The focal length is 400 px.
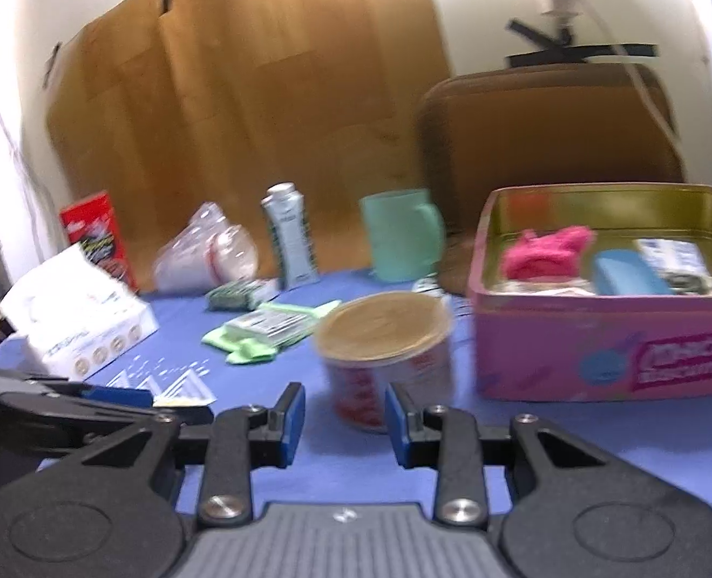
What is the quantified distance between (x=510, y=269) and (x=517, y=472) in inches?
10.25

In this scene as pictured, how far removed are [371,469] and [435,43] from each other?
19.33 inches

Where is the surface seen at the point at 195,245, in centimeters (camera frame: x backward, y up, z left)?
(-54.7, 6.5, 23.2)

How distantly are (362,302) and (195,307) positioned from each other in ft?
1.03

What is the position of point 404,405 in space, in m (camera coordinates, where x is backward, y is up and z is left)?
(-0.108, -0.033, -0.014)

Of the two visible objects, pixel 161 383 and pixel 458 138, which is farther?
pixel 458 138

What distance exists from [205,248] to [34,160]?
0.57 metres

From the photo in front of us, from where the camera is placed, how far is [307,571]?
1.68 inches

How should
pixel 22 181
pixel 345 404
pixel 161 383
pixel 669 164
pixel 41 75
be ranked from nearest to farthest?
pixel 345 404 < pixel 161 383 < pixel 669 164 < pixel 41 75 < pixel 22 181

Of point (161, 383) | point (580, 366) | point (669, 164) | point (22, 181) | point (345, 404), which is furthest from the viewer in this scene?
point (22, 181)

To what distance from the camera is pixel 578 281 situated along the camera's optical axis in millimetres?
278

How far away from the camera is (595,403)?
0.643 ft

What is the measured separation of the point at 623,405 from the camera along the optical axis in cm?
18.7

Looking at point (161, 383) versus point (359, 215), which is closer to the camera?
point (161, 383)

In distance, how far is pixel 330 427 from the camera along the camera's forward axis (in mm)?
233

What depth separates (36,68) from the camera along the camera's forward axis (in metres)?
0.56

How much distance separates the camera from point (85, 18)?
1.646 ft

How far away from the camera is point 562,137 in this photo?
16.76 inches

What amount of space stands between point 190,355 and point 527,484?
0.36m

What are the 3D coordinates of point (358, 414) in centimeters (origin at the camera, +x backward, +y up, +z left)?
(-22.0, -7.1, -0.2)

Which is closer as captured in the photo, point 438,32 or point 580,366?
point 580,366

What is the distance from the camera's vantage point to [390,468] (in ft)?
0.63

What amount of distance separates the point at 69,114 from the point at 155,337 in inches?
21.07
